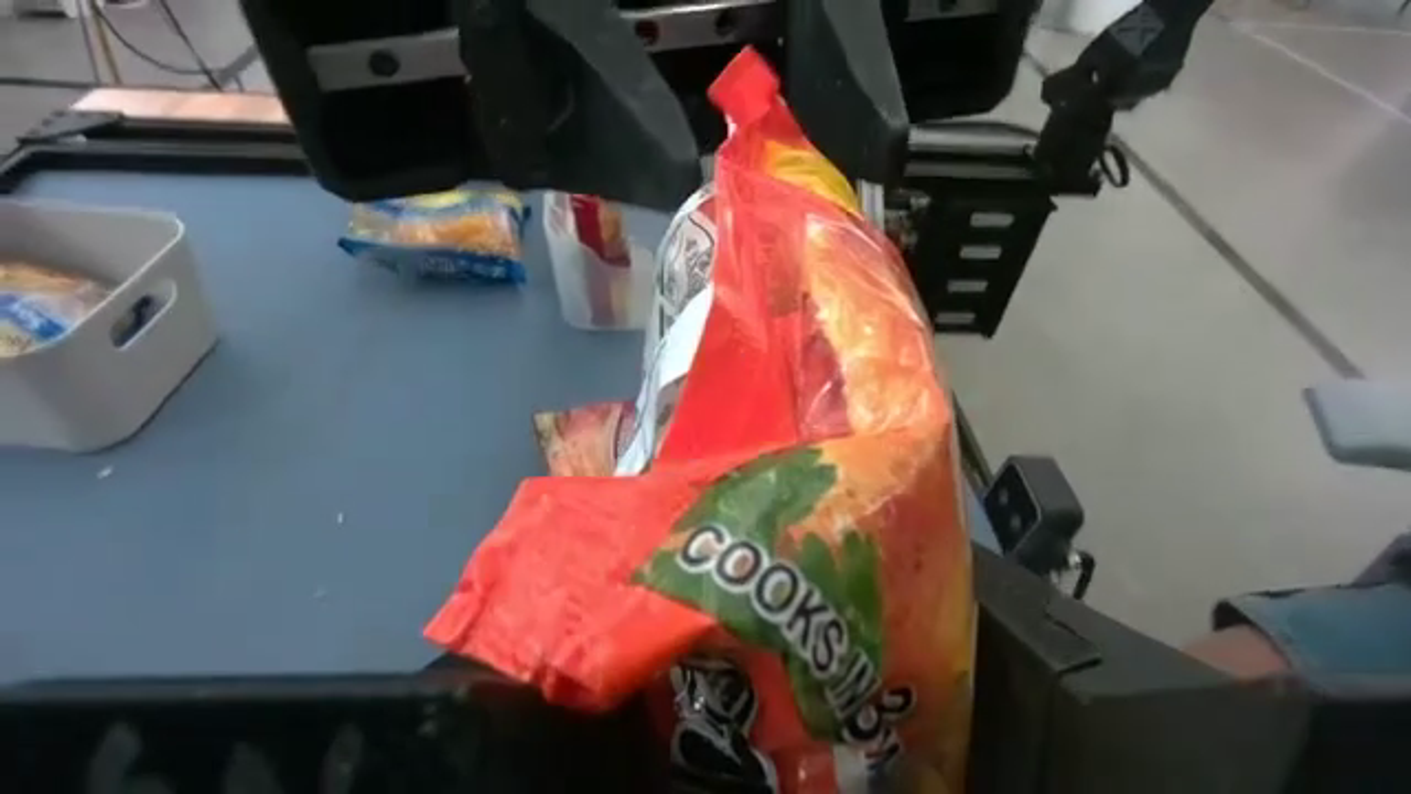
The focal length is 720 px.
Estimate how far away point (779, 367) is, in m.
0.079
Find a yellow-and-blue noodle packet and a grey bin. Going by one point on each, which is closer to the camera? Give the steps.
Yellow-and-blue noodle packet: pixel (437, 234), depth ≈ 52.3 cm
Grey bin: pixel (84, 387), depth ≈ 37.8 cm
Depths: 37.8 < 52.3
Closer: grey bin
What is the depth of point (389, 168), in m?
0.165
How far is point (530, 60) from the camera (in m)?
0.144
